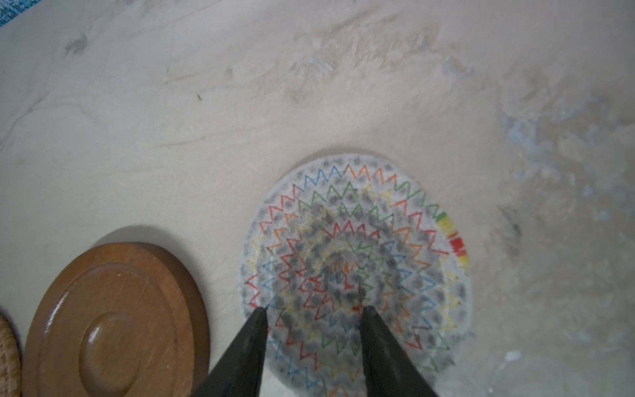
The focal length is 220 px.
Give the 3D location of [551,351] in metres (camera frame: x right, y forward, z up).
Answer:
(0.094, 0.088, -0.057)

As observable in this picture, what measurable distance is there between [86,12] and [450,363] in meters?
0.332

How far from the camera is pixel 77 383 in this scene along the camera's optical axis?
120mm

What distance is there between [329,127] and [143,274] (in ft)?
0.409

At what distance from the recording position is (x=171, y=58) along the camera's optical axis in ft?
0.509

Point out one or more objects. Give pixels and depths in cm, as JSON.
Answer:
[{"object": "pale patterned coaster", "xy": [354, 241], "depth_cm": 10.5}, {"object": "wooden coaster", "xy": [113, 323], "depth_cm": 12.3}]

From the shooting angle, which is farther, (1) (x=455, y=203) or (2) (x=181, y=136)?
(2) (x=181, y=136)

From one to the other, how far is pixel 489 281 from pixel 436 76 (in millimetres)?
95

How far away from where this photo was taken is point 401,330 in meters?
0.096

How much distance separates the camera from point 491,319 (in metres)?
0.094

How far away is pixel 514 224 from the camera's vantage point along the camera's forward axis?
0.098 m

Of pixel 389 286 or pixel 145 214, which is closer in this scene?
pixel 389 286

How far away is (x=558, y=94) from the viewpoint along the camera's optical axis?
0.338 ft

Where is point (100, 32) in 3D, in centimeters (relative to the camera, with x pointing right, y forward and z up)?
(-16.8, 17.5, 12.0)

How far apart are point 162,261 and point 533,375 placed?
0.567ft

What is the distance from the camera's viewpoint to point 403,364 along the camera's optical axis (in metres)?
0.065

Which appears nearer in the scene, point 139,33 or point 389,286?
point 389,286

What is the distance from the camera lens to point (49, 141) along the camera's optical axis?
0.545 feet
